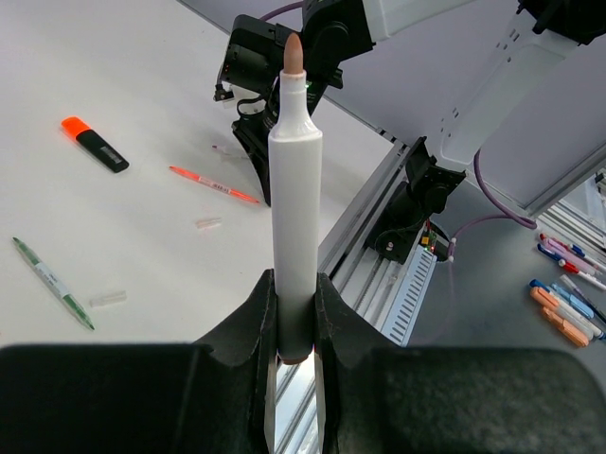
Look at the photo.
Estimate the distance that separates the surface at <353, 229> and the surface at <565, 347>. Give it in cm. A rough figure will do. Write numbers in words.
forty centimetres
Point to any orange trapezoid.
no orange trapezoid visible
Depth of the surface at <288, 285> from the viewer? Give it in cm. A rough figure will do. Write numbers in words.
eleven centimetres
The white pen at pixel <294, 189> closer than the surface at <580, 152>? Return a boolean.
true
